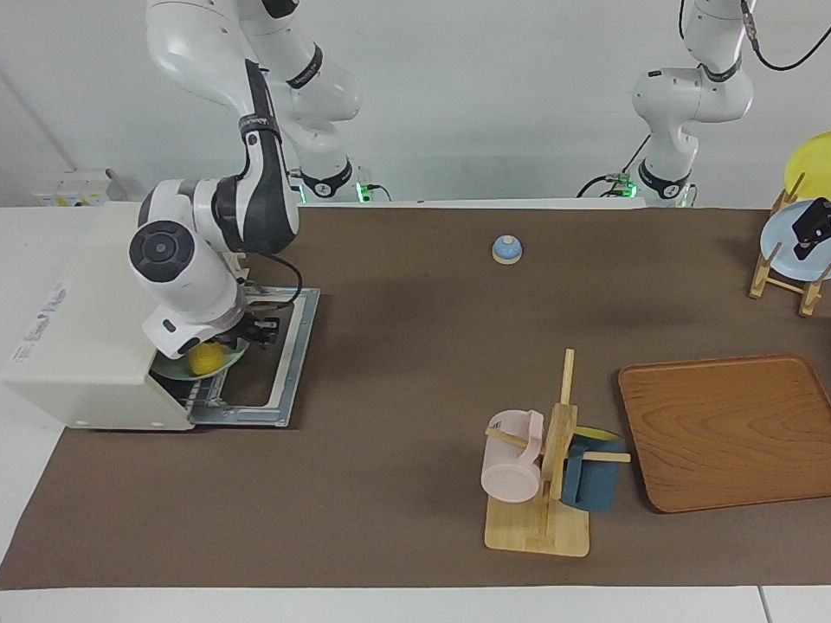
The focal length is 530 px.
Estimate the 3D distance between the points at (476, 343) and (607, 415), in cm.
27.8
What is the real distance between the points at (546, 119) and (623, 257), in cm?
80.7
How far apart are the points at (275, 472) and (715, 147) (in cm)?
175.8
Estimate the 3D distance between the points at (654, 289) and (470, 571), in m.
0.653
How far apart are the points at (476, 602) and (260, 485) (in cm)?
39.2
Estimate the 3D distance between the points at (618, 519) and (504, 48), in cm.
133.5
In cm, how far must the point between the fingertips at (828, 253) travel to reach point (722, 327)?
32.3
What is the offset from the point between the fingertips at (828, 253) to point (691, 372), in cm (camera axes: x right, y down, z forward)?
-10.8, 19.6, 23.6
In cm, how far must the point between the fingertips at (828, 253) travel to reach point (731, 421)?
33.7
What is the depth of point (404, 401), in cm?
95.8
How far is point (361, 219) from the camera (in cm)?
121.7
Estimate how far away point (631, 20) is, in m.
1.508
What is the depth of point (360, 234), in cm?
118.9
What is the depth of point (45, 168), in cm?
182.3
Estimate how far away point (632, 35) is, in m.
1.552
